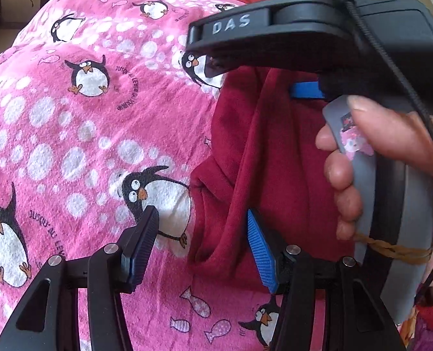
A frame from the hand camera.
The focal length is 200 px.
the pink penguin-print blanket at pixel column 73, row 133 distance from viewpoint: 0.105 metres
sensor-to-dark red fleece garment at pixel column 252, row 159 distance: 0.135 metres
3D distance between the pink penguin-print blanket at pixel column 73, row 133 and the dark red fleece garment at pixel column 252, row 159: 0.123 metres
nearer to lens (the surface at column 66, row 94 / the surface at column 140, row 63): The surface at column 66, row 94
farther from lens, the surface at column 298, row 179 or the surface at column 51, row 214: The surface at column 298, row 179
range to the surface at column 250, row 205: 0.128 metres
